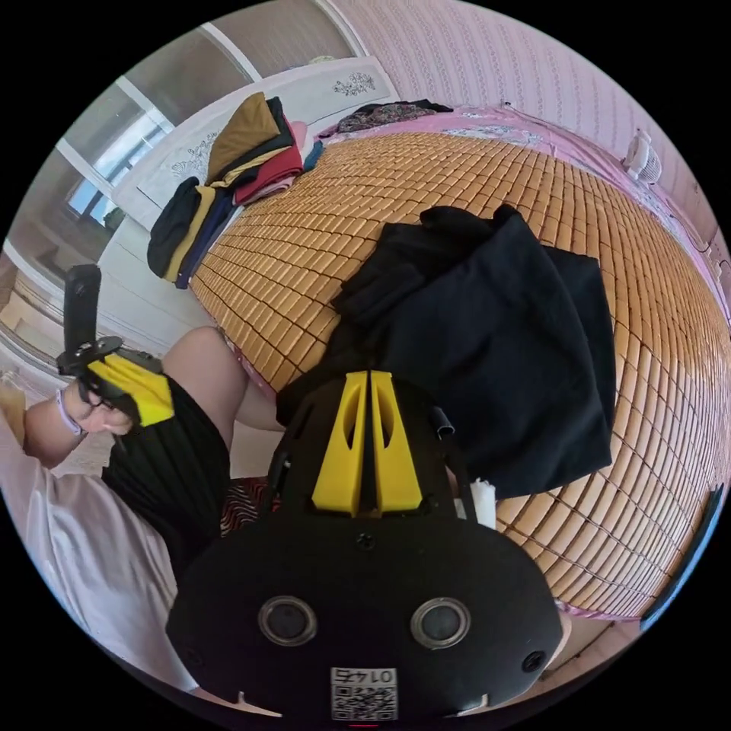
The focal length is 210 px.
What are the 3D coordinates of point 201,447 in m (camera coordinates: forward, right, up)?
(0.245, -0.240, -0.109)

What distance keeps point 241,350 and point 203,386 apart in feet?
0.314

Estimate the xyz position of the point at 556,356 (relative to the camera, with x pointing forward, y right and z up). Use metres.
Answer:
(0.148, 0.173, 0.014)

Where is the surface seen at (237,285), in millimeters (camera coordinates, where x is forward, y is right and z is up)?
(353, -250, 168)

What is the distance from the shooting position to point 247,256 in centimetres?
38.3

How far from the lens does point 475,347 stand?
174 mm

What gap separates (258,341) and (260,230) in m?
0.348

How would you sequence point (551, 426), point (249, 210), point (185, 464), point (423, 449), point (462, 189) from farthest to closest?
1. point (249, 210)
2. point (462, 189)
3. point (185, 464)
4. point (551, 426)
5. point (423, 449)

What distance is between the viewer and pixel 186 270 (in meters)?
0.487

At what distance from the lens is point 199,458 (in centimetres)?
23.4

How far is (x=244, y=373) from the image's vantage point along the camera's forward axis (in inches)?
14.90

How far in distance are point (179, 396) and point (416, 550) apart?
35.4cm

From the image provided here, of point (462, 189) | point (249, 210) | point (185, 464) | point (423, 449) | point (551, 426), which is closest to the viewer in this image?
point (423, 449)

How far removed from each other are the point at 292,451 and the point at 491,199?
16.54 inches

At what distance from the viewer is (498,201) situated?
0.236 meters

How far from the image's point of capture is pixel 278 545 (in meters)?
0.041

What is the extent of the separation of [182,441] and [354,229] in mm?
400

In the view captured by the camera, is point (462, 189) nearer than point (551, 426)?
No

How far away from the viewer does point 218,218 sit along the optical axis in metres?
0.484

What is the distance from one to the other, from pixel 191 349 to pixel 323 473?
1.282 feet

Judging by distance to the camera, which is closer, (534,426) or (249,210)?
(534,426)

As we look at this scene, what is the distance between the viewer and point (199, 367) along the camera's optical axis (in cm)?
29.8

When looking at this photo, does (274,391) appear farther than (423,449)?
Yes
